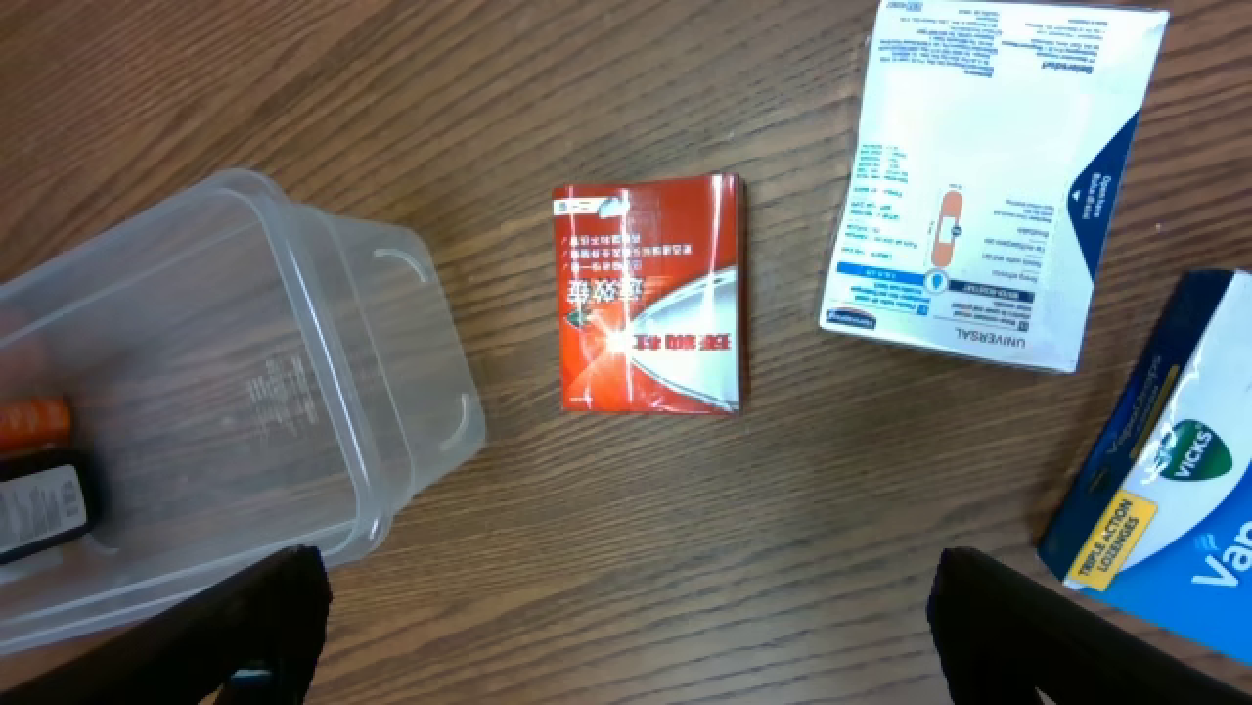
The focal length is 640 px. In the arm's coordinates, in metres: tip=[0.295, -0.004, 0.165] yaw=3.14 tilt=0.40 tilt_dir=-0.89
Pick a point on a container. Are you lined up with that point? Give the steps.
Container: pixel (237, 331)
Spot straight below the gripper: (723, 398)
Offset right in the image ≈ -0.258 m
Offset up in the image ≈ 0.014 m
Image right, in the arm's axes = (cos(yaw), sin(yaw)) = (cos(3.14), sin(3.14)) = (-1.000, 0.002)
Image up, in the arm's axes = (-sin(yaw), cos(yaw)) = (-0.002, -1.000)
Move = offset right · image right + offset up · image up = -0.258 · (-1.000, 0.002) + 0.014 · (-0.002, -1.000) = (0.258, -0.015) m
Target = tip + move = (0.295, -0.004) + (0.258, -0.015) = (0.553, -0.019) m
Length of the move = √(0.258² + (-0.015)²) = 0.258 m
Lined up (within 0.02 m)? 0.258 ≥ 0.02, so no
